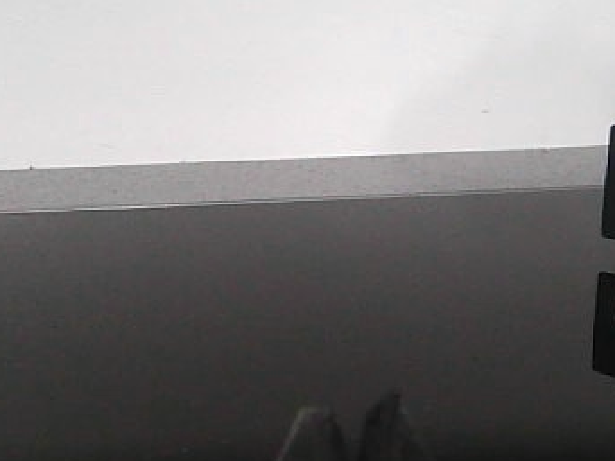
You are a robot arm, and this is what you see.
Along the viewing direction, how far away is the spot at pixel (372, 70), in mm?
545 mm
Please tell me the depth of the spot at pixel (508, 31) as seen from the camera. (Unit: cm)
53.5 cm
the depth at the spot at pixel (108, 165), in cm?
56.7 cm
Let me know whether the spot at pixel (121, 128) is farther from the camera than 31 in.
Nope
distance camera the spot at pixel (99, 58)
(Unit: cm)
54.1 cm
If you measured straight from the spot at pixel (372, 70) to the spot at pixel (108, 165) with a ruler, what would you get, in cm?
17.7 cm
